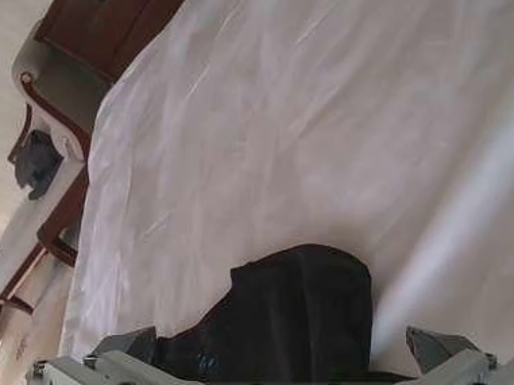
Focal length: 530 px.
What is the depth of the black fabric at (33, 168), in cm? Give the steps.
Actual size ~ 37.9 cm
Edge pixels: (24, 187), (49, 136)
Apparent size = sqrt((49 - 24)**2 + (187 - 136)**2) = 57 px
Distance from the camera = focal length * actual size / apparent size = 530 * 37.9 / 57 = 352.4 cm
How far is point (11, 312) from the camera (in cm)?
444.4
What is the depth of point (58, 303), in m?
3.447
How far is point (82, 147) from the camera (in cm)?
301.0
